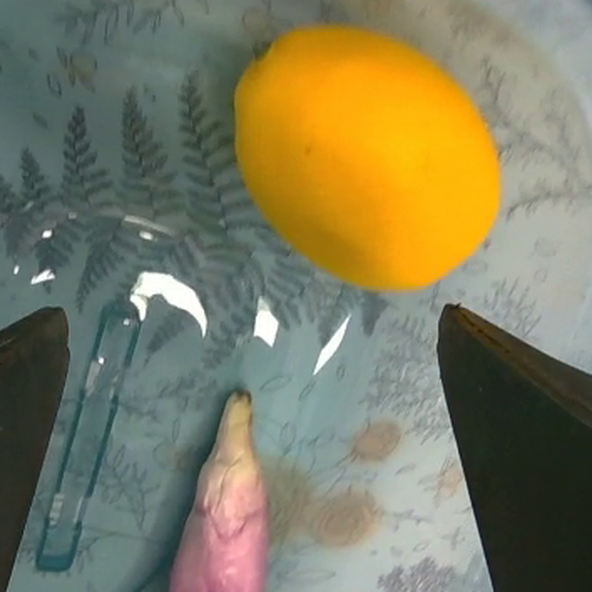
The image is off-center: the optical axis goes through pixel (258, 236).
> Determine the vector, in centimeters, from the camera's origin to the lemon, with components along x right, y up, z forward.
2.7, 2.0, 16.4
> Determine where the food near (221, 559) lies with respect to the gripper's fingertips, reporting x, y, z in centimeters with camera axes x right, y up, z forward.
-1.1, -9.4, 8.0
